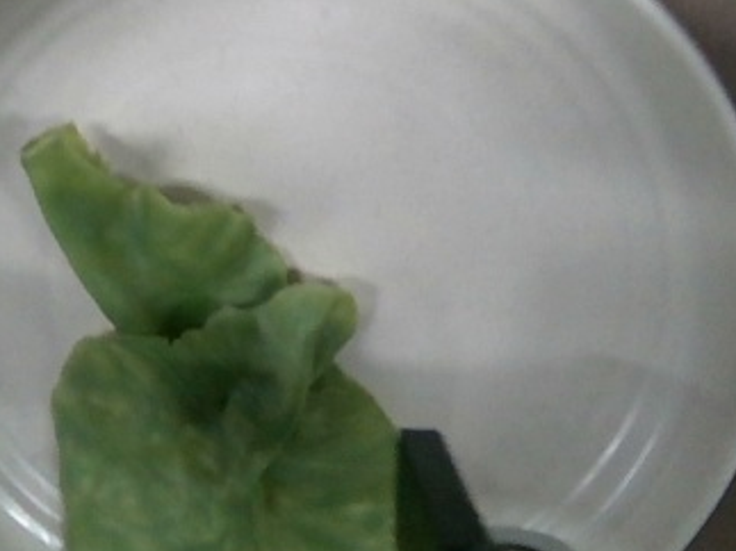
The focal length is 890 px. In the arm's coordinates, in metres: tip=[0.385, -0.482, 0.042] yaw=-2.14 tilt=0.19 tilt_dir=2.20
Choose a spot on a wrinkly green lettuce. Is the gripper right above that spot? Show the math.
Wrinkly green lettuce: at (213, 461)
Spot straight below the gripper: (198, 417)
Offset right in the picture ~ 0.003 m
Offset up in the picture ~ -0.010 m
Picture right, in the arm's axes = (cos(yaw), sin(yaw)) = (cos(-2.14), sin(-2.14)) = (-0.539, -0.842)
Picture up, in the arm's axes = (-sin(yaw), cos(yaw)) = (0.842, -0.539)
Move = offset right * picture right + offset up * picture up = 0.003 * (-0.539, -0.842) + (-0.010) * (0.842, -0.539) = (-0.010, 0.003) m
Target = tip + move = (0.385, -0.482) + (-0.010, 0.003) = (0.375, -0.479) m
Length of the move = sqrt((-0.010)**2 + 0.003**2) = 0.010 m
Lined up (within 0.02 m)? 0.010 < 0.02, so yes
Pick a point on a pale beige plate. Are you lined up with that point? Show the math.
Pale beige plate: at (484, 119)
Spot straight below the gripper: (198, 417)
Offset right in the picture ~ 0.059 m
Offset up in the picture ~ 0.060 m
Picture right, in the arm's axes = (cos(yaw), sin(yaw)) = (cos(-2.14), sin(-2.14)) = (-0.539, -0.842)
Picture up, in the arm's axes = (-sin(yaw), cos(yaw)) = (0.842, -0.539)
Move = offset right * picture right + offset up * picture up = 0.059 * (-0.539, -0.842) + 0.060 * (0.842, -0.539) = (0.019, -0.082) m
Target = tip + move = (0.385, -0.482) + (0.019, -0.082) = (0.404, -0.564) m
Length of the move = sqrt(0.019**2 + (-0.082)**2) = 0.084 m
Lined up (within 0.02 m)? 0.084 >= 0.02, so no
